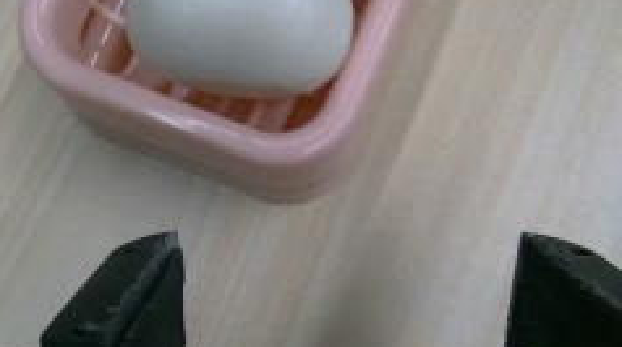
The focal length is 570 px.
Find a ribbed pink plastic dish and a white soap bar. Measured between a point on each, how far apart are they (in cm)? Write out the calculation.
Ribbed pink plastic dish: pixel (275, 144), depth ≈ 12.4 cm
White soap bar: pixel (239, 9), depth ≈ 11.5 cm
Offset across the image ≈ 2.7 cm
Depth offset = 12.4 - 11.5 = 0.9 cm
Total distance = sqrt(offset across the image^2 + depth offset^2) = sqrt(2.7^2 + 0.9^2) = 2.8 cm
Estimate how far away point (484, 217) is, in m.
0.16
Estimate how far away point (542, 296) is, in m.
0.09
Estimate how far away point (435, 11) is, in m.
0.16
